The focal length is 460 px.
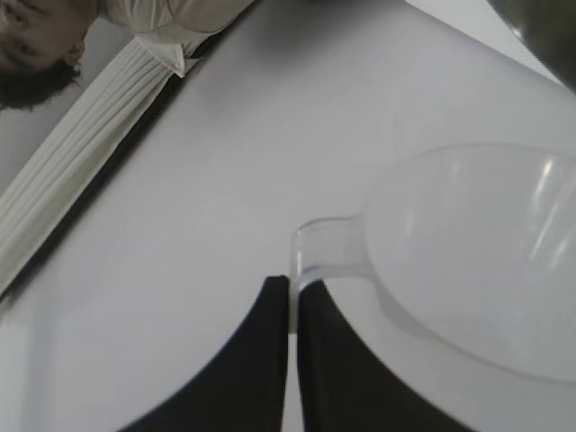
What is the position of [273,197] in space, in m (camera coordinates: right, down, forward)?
(-0.031, -0.010, 0.711)

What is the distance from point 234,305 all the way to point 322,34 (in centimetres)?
52.4

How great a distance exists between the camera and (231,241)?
713 mm

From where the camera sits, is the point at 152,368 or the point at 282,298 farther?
the point at 152,368

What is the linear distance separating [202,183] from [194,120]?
196 mm

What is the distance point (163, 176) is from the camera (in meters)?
0.923

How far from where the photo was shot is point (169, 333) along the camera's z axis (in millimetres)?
688

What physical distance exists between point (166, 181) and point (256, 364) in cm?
86.8

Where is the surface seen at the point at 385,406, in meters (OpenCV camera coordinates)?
(0.013, 0.029, 0.067)

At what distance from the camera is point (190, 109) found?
39.61 inches

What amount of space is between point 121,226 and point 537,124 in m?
0.735

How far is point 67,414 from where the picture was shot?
0.720 m

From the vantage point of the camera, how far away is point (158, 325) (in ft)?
2.330

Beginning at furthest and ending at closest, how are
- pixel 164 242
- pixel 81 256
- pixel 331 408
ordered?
pixel 81 256, pixel 164 242, pixel 331 408

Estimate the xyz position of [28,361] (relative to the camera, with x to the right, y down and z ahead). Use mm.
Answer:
(-480, 285, 847)

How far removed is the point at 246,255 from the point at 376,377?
0.609 meters

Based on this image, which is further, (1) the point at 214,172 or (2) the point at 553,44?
(1) the point at 214,172

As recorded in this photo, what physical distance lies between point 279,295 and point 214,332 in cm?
56.1

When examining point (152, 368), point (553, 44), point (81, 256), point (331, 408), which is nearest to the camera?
point (331, 408)

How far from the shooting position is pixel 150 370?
2.198 ft

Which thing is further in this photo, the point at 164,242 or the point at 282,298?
the point at 164,242

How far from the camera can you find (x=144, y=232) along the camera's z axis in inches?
33.90

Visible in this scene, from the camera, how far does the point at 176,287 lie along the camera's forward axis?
28.81 inches
